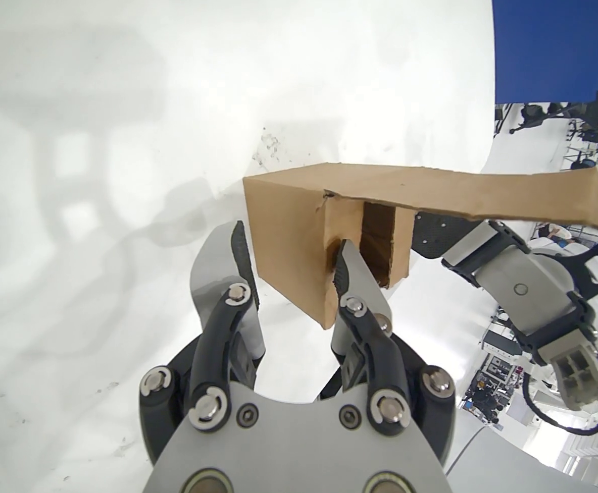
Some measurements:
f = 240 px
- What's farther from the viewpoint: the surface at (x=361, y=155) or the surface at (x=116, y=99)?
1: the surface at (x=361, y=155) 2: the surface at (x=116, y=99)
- 1
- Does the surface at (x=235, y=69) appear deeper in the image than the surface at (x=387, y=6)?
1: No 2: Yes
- 1
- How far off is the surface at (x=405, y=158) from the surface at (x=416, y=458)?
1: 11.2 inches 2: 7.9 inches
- 1
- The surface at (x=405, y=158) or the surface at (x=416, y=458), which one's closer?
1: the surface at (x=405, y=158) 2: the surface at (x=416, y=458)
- 2
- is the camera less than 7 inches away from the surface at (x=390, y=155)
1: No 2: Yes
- 1
